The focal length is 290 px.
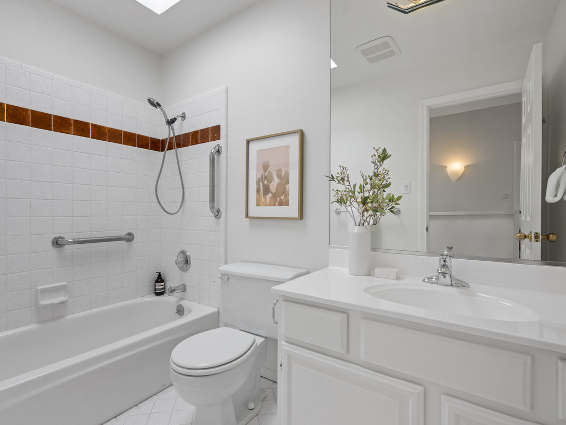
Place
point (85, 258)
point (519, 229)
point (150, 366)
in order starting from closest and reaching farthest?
point (519, 229)
point (150, 366)
point (85, 258)

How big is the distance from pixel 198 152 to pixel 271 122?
70 centimetres

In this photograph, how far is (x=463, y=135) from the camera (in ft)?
4.01

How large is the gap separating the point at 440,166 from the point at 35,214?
2.30m

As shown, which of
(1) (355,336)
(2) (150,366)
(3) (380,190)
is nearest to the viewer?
(1) (355,336)

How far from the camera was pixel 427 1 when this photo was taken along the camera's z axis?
1.30 m

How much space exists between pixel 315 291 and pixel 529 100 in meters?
1.06

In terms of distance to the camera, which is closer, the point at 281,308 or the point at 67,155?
the point at 281,308

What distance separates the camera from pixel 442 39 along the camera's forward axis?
1.27 metres

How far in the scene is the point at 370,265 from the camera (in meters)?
1.38

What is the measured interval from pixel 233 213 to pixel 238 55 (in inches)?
43.2

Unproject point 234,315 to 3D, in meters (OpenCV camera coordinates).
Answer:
(-0.29, 0.62, 1.72)

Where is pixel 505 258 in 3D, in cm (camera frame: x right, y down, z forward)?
(87, 18, 116)

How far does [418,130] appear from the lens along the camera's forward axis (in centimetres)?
133

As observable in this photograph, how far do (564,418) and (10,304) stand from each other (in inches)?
96.8

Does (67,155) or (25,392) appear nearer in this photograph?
(25,392)

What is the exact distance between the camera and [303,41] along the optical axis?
1701 mm

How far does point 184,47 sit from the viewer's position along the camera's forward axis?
2.36 metres

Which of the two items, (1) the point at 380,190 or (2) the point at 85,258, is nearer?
(1) the point at 380,190

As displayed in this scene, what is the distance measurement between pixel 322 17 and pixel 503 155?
1.17m

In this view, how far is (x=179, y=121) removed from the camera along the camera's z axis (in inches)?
92.4

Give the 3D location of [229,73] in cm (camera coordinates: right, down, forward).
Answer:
(-38, -99, 205)

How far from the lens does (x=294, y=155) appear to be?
172cm
